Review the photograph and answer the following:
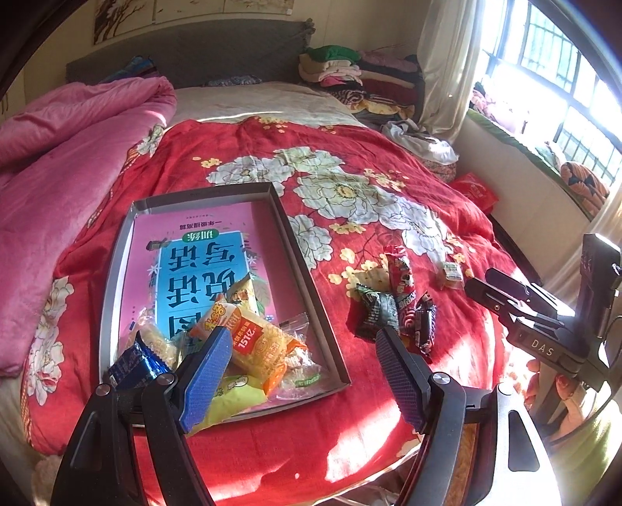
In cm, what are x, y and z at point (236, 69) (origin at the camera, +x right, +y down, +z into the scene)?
(-54.0, -153.5, 134.4)

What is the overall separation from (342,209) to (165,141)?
49.1 centimetres

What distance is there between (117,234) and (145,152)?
29.3 cm

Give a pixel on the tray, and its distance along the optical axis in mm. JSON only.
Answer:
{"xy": [117, 272], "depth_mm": 222}

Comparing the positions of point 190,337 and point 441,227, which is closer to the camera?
point 190,337

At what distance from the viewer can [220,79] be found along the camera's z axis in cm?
134.3

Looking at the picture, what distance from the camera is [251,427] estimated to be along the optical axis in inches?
6.74

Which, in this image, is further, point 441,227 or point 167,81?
point 167,81

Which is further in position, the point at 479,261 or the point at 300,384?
the point at 479,261

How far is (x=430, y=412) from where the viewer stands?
2.43 inches

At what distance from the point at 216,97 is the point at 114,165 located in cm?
89.6

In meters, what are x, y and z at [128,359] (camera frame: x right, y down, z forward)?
(-0.141, 0.074, 0.142)

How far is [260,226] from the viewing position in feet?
1.058

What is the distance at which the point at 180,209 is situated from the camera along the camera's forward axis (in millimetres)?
316

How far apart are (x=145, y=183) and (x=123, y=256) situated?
19.3cm

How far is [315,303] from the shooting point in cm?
23.9

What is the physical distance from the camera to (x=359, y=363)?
0.225 meters

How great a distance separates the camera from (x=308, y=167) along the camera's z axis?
1.478 feet
